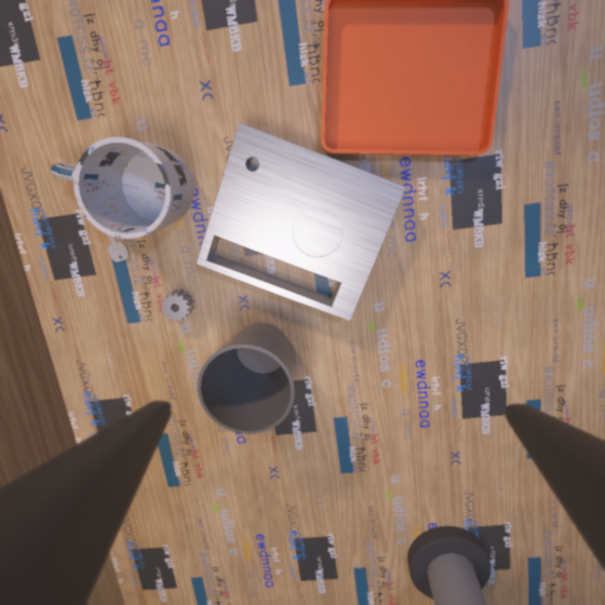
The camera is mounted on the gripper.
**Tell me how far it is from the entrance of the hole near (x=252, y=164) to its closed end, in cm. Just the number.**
2.5

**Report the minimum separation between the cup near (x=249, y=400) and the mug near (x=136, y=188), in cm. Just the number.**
11.1

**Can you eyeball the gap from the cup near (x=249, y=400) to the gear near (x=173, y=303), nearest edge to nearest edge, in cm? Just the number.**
4.9

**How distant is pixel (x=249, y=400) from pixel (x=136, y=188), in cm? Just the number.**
22.7

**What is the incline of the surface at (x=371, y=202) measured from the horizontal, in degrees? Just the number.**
0

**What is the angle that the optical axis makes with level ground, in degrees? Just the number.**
74

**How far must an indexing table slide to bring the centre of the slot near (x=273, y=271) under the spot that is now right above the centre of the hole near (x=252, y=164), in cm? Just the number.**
9.5

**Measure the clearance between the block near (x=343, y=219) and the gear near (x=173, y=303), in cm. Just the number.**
4.0

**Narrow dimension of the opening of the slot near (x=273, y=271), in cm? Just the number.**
2.6

